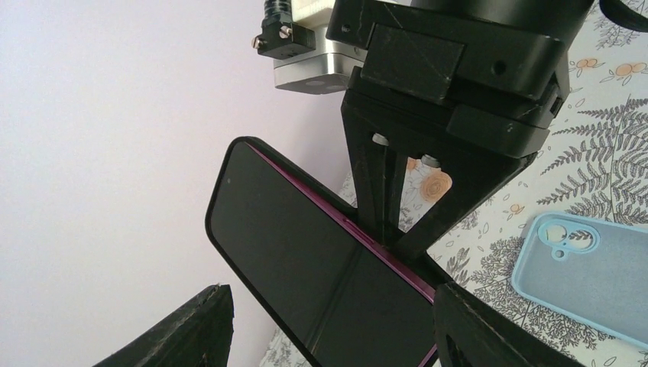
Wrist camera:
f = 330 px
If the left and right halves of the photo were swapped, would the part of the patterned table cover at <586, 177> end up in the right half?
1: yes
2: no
2: no

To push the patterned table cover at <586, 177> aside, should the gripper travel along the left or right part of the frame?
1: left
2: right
2: right

